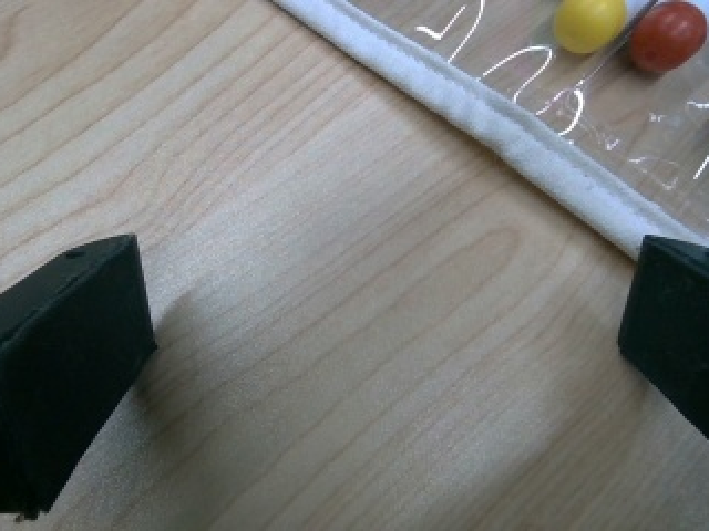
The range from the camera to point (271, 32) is 12.6cm.
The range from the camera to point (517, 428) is 9.0cm.
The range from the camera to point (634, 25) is 12.1cm.
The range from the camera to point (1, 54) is 12.2cm.
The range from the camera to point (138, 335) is 8.4cm.
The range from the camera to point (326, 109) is 11.7cm.
